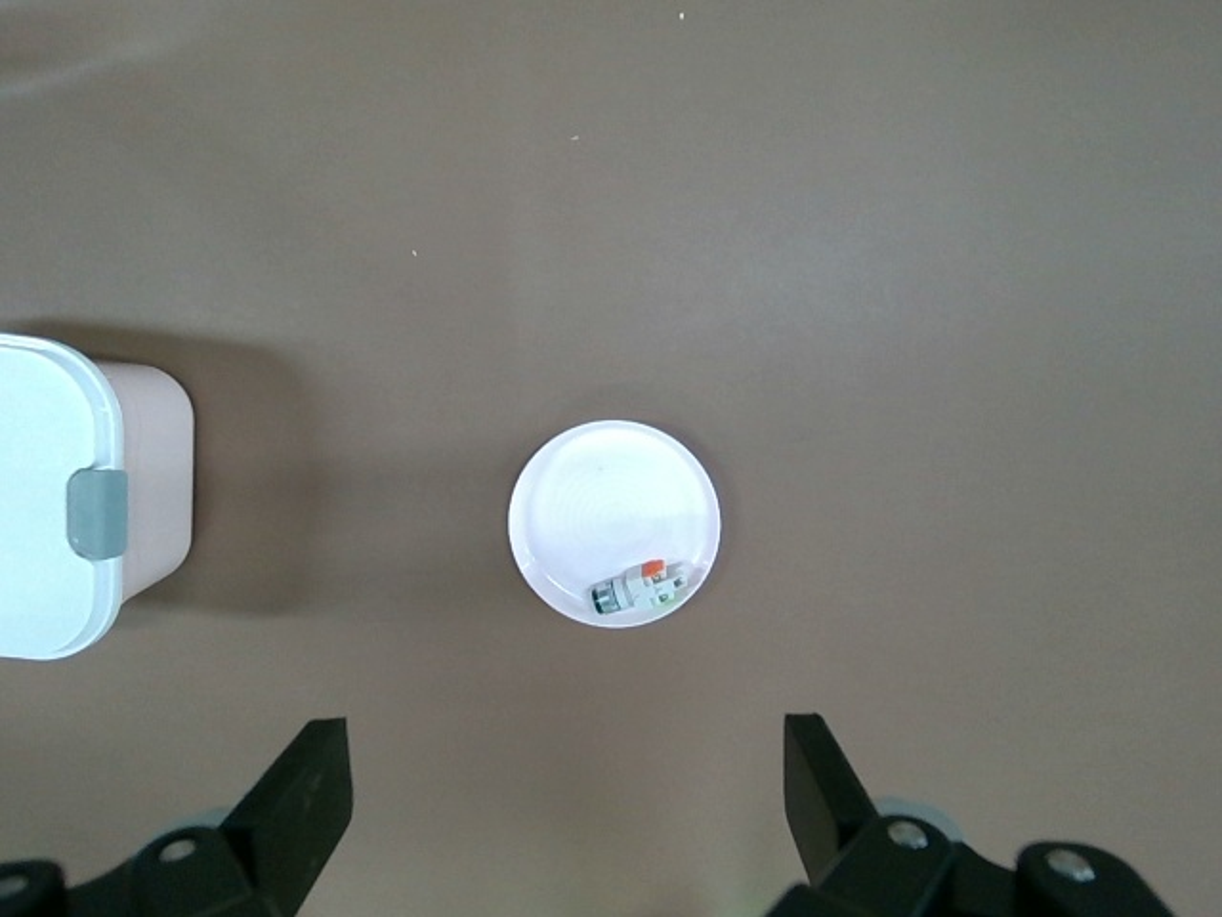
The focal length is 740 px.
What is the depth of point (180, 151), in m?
0.635
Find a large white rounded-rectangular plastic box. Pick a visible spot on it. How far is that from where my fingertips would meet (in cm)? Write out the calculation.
Where the fingertips would meet: pixel (566, 730), depth ≈ 16.4 cm
Large white rounded-rectangular plastic box: pixel (96, 434), depth ≈ 51.4 cm
Forward = object depth - fingertip depth = 51.4 - 16.4 = 35.0 cm
Right of the fingertips ≈ -35.3 cm
Down from the fingertips ≈ -7.9 cm
Straight-line distance = √(forward² + right² + down²) = √(35.0² + (-35.3)² + (-7.9)²) = 50.3 cm
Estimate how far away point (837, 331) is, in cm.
62.7
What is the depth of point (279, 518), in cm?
67.7
